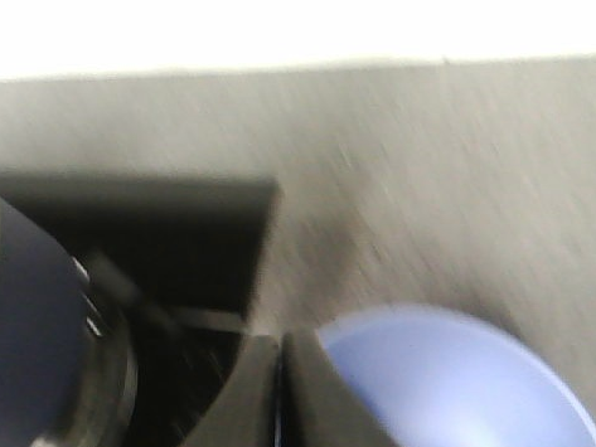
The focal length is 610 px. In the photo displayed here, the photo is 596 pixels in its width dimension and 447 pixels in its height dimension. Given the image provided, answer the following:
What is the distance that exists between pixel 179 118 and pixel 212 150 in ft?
0.150

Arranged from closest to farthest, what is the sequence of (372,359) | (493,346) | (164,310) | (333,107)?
(493,346)
(372,359)
(164,310)
(333,107)

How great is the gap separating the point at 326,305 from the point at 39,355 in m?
0.162

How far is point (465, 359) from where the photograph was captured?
0.284 m

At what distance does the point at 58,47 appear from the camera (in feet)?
1.750

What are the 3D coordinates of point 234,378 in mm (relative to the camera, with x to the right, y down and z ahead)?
(-10, 23, 94)

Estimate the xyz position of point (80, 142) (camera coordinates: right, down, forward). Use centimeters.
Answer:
(-17.6, -6.5, 49.5)

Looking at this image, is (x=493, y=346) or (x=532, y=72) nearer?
(x=493, y=346)

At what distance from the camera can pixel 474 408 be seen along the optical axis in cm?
29.9

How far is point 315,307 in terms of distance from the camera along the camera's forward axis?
37.3 centimetres

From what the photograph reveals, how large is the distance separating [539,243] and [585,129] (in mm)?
84

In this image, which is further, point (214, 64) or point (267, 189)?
point (214, 64)

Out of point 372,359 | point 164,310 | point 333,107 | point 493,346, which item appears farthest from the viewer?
point 333,107

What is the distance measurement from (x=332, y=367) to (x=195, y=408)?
0.922 feet

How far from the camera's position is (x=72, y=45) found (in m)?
0.529

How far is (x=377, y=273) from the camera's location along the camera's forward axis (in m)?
0.373

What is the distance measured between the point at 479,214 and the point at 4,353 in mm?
267

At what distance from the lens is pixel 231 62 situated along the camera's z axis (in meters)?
0.493

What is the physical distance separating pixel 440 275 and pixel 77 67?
37.1 centimetres

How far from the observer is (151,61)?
518 mm

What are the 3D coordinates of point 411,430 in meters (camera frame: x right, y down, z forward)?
(0.057, 0.104, 0.315)

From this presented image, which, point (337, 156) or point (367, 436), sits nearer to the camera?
point (367, 436)

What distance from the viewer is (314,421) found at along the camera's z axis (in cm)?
8.2
